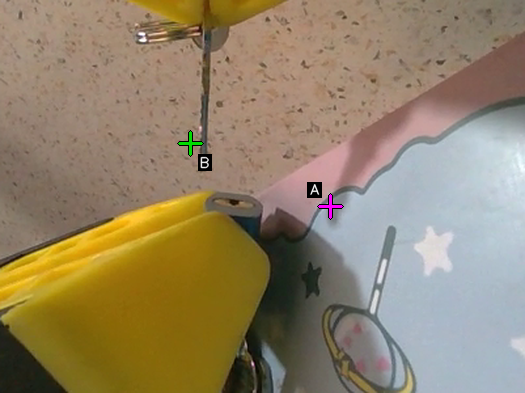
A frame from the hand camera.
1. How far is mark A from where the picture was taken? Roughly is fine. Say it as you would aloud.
Four inches
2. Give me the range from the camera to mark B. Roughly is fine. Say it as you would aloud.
Ten inches
